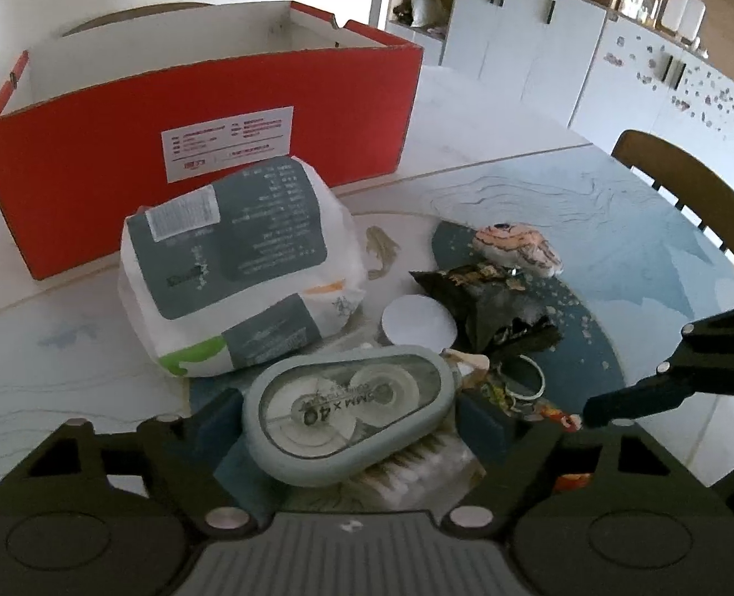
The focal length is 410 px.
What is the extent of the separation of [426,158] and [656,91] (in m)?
1.838

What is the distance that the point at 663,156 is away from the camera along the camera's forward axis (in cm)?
53.5

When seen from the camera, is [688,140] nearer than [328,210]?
No

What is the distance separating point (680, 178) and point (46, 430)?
815 millimetres

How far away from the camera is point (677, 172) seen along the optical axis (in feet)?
1.725

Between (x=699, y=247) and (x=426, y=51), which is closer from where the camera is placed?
(x=699, y=247)

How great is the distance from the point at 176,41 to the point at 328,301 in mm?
320

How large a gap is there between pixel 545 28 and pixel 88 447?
7.853ft

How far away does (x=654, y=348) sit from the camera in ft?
0.793

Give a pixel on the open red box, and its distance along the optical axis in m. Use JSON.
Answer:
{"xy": [199, 149], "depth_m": 0.212}

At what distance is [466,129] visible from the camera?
0.422 meters

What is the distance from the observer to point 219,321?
0.174 meters

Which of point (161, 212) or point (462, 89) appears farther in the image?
point (462, 89)

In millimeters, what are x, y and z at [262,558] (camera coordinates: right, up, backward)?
(-14, -37, -49)

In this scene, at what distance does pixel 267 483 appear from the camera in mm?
155

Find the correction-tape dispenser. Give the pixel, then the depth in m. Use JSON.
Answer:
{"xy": [348, 418], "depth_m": 0.146}

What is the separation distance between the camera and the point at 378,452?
0.140 meters

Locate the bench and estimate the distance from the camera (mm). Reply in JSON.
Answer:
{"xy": [49, 370], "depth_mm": 166}

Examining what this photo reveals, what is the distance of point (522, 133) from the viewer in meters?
0.449

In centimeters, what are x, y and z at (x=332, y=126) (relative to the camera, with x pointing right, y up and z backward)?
(-2.2, 11.3, -25.7)
